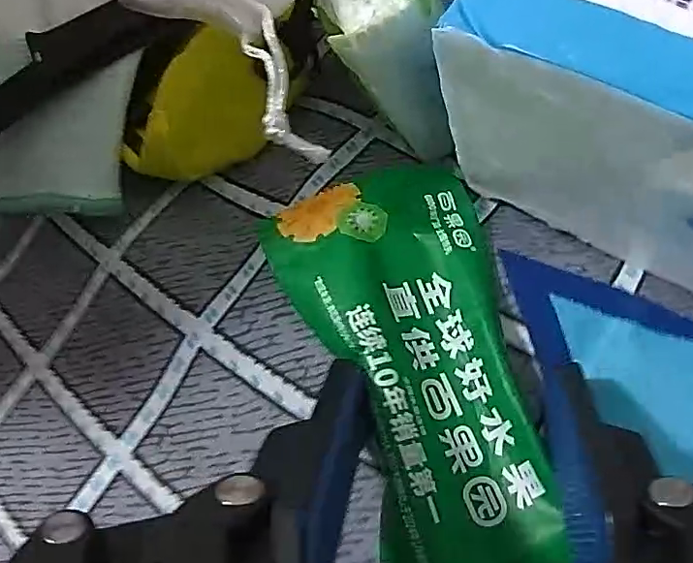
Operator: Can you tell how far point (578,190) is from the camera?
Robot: about 12.4 cm
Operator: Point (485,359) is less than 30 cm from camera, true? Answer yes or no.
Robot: yes
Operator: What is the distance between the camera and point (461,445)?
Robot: about 11.3 cm
